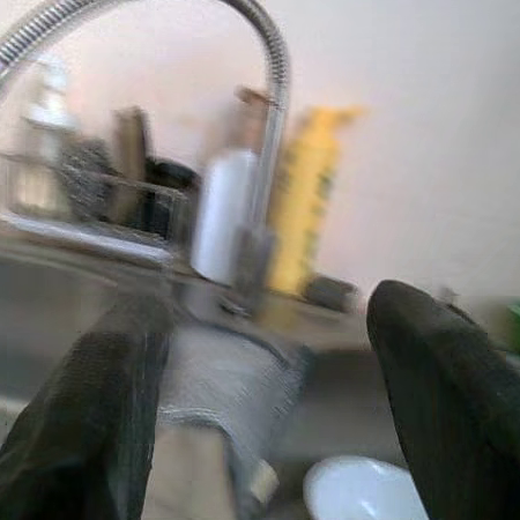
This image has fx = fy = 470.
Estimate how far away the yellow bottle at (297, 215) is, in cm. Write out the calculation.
True size ≈ 19.6 cm
Endpoints: (275, 289), (330, 109)
Size in the image = √((330 − 275)² + (289 − 109)²) = 188 px
Distance from the camera = focal length × true size / size in the image = 470 × 19.6 / 188 = 49.0 cm
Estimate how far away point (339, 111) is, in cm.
49.3
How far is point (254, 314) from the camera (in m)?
0.41
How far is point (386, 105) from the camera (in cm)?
49.5
